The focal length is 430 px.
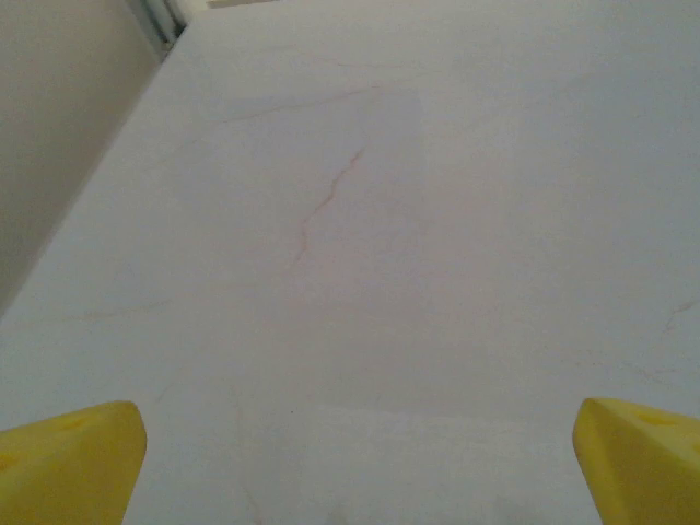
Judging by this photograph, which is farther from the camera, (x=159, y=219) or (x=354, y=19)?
(x=354, y=19)

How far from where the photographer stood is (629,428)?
0.076 meters

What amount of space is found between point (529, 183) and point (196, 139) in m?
0.239

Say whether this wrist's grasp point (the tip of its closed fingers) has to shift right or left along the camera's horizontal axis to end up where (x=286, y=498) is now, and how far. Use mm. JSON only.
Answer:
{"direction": "left", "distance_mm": 28}

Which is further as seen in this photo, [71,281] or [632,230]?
[71,281]

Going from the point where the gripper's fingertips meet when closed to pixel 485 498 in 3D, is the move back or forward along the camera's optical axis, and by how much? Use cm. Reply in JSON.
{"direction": "forward", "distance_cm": 6.9}

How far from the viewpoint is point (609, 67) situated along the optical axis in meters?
0.282

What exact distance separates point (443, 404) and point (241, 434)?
0.301ft

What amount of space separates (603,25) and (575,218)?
0.182 m

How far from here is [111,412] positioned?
85 millimetres

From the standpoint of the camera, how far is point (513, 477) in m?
0.165

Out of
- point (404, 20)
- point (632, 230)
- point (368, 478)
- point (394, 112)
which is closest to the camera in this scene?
point (368, 478)

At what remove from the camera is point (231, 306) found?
0.769 feet

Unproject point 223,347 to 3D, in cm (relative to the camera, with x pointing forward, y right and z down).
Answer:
(22.1, -6.5, 4.4)

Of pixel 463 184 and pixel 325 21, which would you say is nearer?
pixel 463 184

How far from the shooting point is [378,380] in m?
0.196

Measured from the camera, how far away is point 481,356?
0.634 ft

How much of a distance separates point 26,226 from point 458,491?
13.58 inches

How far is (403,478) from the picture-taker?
172mm

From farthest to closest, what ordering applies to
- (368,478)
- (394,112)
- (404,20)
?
(404,20) > (394,112) > (368,478)

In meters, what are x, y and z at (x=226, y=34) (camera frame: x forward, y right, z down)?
(0.409, -0.119, -0.218)

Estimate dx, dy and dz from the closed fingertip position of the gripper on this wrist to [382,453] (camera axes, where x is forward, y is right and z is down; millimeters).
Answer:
(85, 12, 45)

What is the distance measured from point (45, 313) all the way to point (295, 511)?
196mm

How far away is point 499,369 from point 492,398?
14mm

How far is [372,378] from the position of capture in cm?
19.7

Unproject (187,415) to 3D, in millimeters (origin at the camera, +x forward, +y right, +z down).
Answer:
(205, -78, 73)

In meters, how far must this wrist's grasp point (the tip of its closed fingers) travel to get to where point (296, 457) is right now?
0.106
